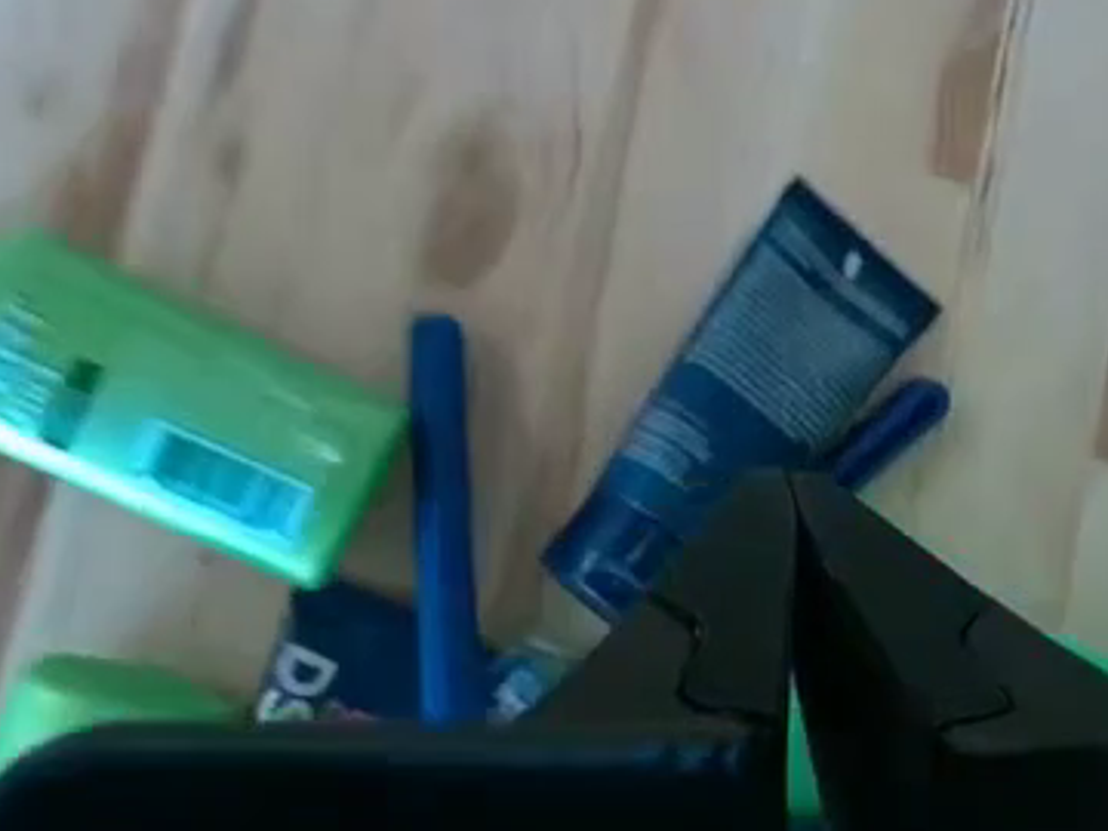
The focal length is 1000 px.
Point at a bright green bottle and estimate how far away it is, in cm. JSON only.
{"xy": [115, 398], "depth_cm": 17.6}
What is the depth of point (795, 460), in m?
0.211
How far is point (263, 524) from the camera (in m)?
0.182
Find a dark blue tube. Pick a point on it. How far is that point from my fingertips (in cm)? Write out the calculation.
Where the fingertips would meet: at (782, 534), depth ≈ 11.0 cm
Dark blue tube: at (743, 398), depth ≈ 20.7 cm
Ahead = object depth − fingertip depth = 20.7 − 11.0 = 9.7 cm
Right of the fingertips ≈ 0.1 cm
Down from the fingertips ≈ -1.1 cm
Distance = √(ahead² + right² + down²) = √(9.7² + 0.1² + (-1.1)²) = 9.8 cm
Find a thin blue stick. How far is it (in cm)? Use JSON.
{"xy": [441, 512], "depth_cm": 19.4}
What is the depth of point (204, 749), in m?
0.034
